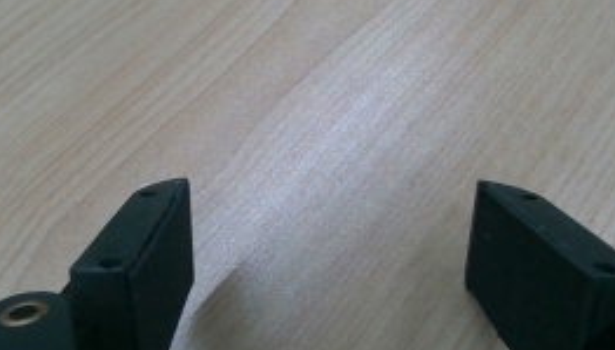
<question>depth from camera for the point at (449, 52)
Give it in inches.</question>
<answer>5.6 inches</answer>
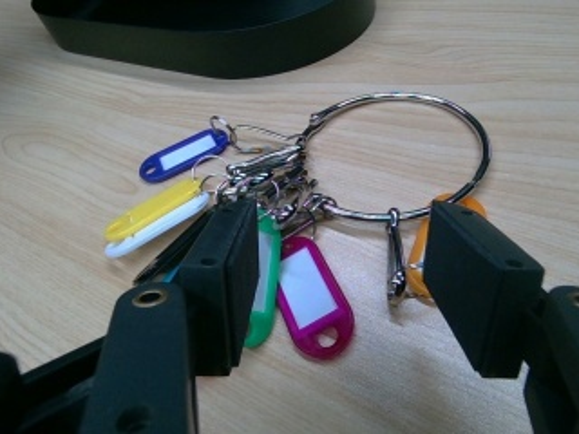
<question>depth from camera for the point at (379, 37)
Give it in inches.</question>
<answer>9.7 inches</answer>
